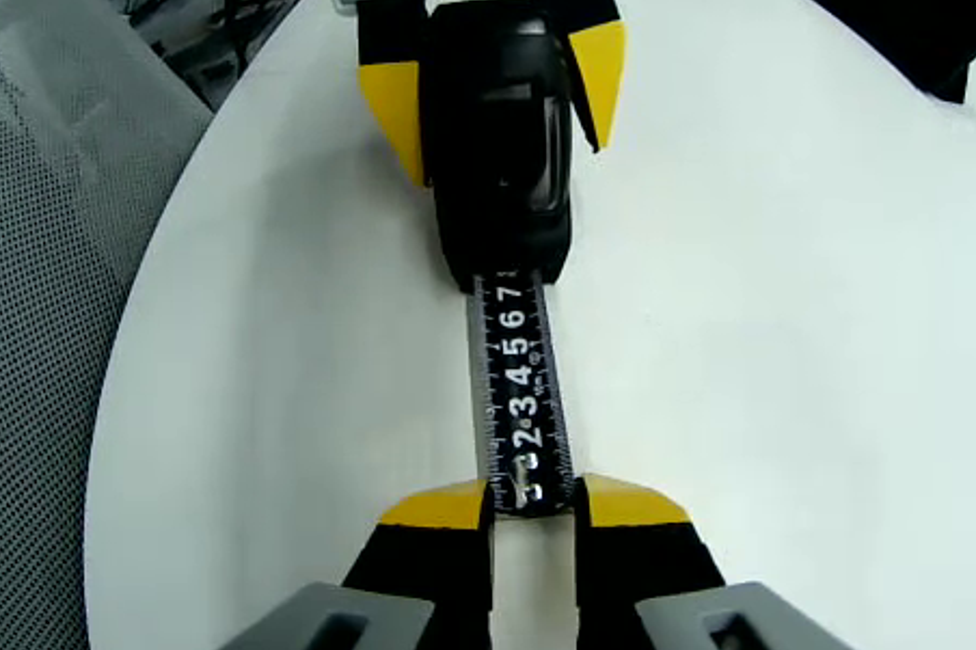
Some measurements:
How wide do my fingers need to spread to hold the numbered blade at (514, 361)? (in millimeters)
The real width of the numbered blade at (514, 361) is roughly 23 millimetres.

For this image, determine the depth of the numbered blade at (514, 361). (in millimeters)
The numbered blade at (514, 361) sits 137 millimetres from the camera.

